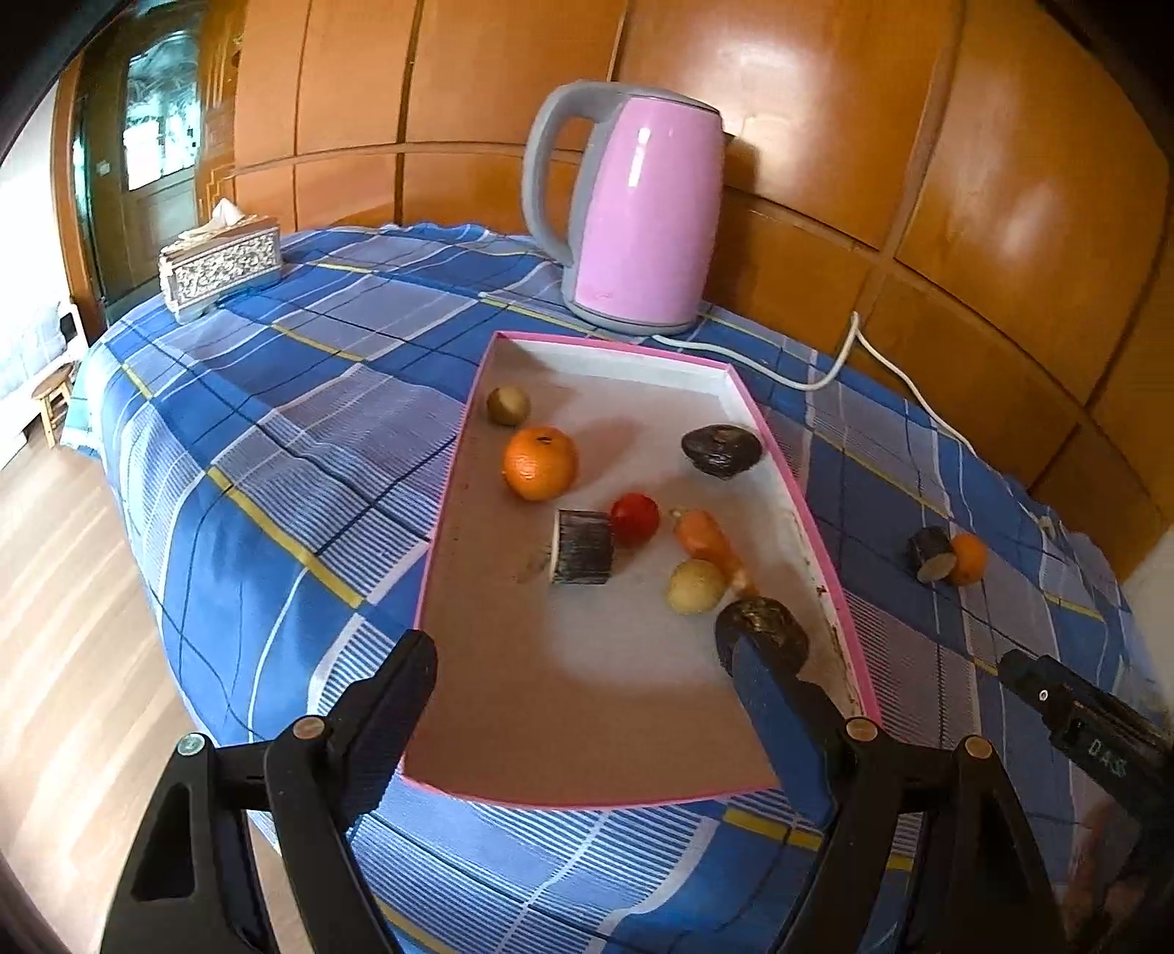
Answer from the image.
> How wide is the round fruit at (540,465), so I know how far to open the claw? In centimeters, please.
about 3.7 cm
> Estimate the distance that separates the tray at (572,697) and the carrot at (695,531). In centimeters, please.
about 10.1 cm
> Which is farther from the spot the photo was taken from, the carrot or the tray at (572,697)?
the carrot
